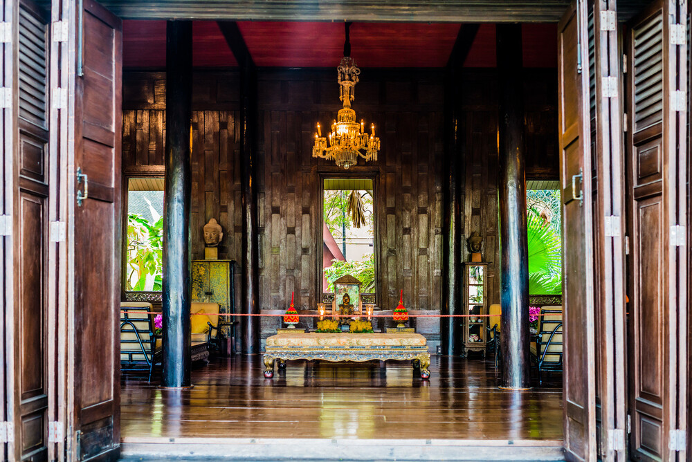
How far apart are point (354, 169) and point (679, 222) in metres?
7.45

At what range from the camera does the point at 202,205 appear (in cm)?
1068

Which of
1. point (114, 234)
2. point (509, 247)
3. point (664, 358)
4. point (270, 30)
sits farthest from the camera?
point (270, 30)

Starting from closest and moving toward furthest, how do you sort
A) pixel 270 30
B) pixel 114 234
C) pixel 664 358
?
pixel 664 358, pixel 114 234, pixel 270 30

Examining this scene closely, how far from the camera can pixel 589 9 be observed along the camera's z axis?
13.3ft

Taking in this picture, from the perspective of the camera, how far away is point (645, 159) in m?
3.85

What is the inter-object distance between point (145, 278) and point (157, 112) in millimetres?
2877

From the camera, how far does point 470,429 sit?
4.61 meters

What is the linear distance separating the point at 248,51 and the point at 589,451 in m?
8.35

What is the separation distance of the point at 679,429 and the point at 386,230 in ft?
24.1

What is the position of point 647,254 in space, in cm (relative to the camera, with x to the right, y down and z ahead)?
(185, 15, 381)

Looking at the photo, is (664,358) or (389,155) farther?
(389,155)

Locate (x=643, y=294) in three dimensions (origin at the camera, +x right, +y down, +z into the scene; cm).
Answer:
(184, 39, 384)

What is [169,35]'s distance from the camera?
7051 mm

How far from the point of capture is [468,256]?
1045cm

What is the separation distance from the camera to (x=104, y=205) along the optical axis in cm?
419

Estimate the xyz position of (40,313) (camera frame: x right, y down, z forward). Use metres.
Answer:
(-1.88, 0.51, 3.83)

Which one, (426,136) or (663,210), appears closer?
(663,210)

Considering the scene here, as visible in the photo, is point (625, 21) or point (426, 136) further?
point (426, 136)

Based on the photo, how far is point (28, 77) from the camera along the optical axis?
3.78 meters

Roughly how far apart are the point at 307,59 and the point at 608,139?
296 inches

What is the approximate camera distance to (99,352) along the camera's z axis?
4074mm

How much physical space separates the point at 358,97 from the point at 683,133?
770cm
